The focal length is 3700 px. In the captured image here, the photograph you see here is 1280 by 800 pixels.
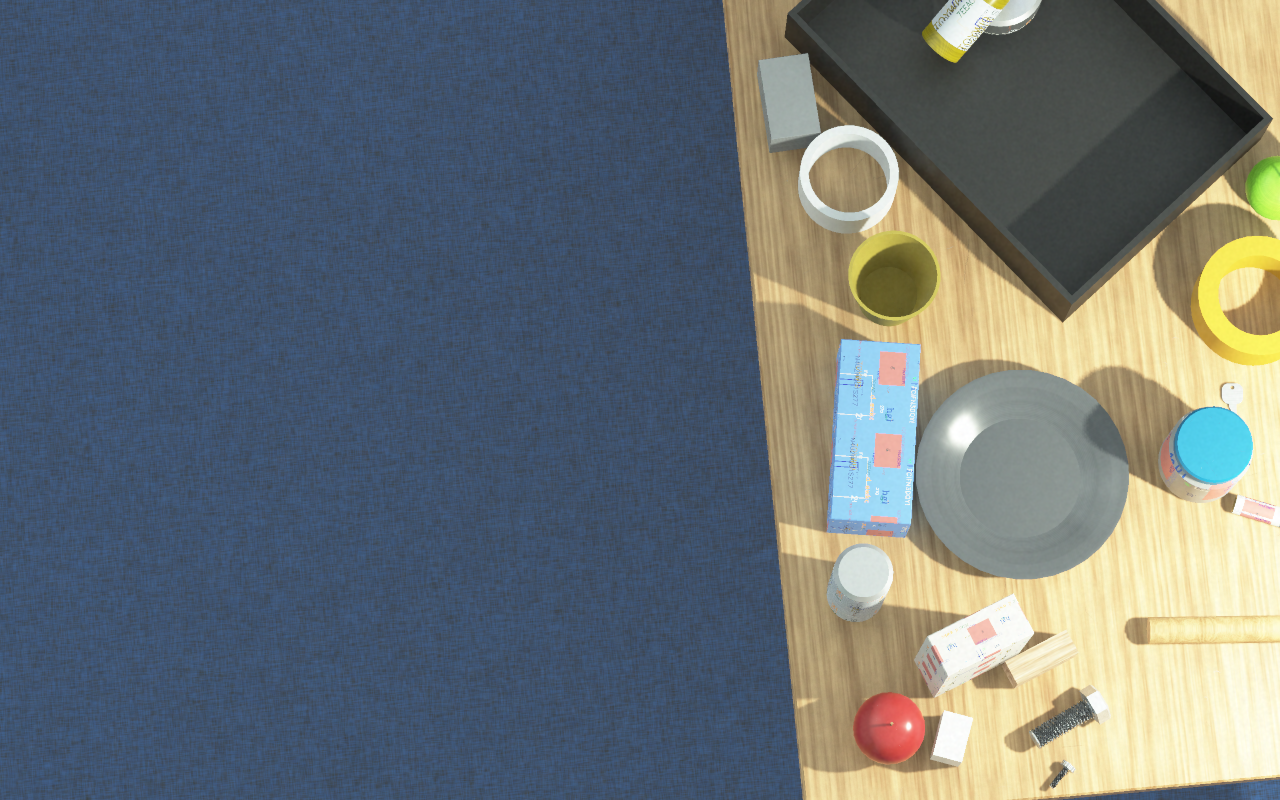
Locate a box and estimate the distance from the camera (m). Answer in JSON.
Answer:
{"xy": [873, 438], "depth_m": 3.360}

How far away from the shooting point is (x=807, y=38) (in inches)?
135.88

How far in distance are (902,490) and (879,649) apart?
0.16m

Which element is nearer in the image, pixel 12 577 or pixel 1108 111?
pixel 1108 111

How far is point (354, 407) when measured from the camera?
4231mm

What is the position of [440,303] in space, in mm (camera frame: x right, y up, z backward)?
(-230, 111, -4255)

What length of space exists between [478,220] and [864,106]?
904mm

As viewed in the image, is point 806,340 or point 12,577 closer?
point 806,340

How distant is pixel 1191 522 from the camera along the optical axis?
3.42 meters

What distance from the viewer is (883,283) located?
11.366ft

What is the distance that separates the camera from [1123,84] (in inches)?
137.94

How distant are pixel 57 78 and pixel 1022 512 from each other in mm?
1444

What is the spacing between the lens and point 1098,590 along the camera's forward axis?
11.190 ft

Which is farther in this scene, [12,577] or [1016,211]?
[12,577]

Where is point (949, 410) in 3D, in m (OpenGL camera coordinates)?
(0.287, -0.010, -3.423)

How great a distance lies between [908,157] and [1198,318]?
30.9cm

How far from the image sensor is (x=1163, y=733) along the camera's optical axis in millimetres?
3384

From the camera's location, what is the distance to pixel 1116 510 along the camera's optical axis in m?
3.40
